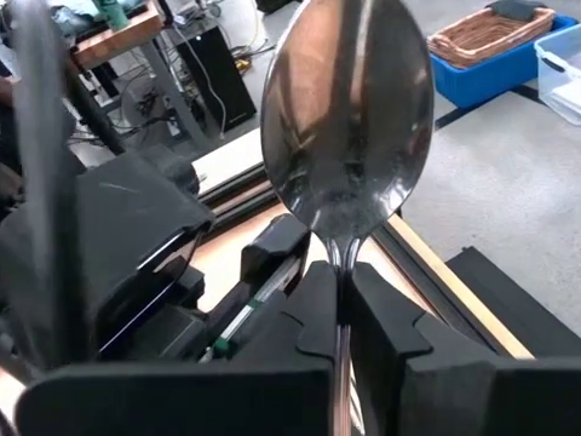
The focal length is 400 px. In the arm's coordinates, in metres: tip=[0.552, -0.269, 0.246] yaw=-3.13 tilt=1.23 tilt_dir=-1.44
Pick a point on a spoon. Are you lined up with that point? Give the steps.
Spoon: at (347, 121)
Going straight down, the gripper lands at: (338, 285)
Offset right in the image: about 0.014 m
Offset up in the image: about 0.015 m
Image right, in the arm's axes = (cos(yaw), sin(yaw)) = (cos(-3.13), sin(-3.13)) = (-1.000, -0.012)
Image up, in the arm's axes = (-sin(yaw), cos(yaw)) = (0.012, -1.000)
Move = offset right * image right + offset up * image up = 0.014 * (-1.000, -0.012) + 0.015 * (0.012, -1.000) = (-0.014, -0.015) m
New position = tip + move = (0.552, -0.269) + (-0.014, -0.015) = (0.538, -0.284) m
Distance to move = sqrt((-0.014)^2 + (-0.015)^2) = 0.021 m
Lined up (within 0.02 m)? 0.021 >= 0.02, so no
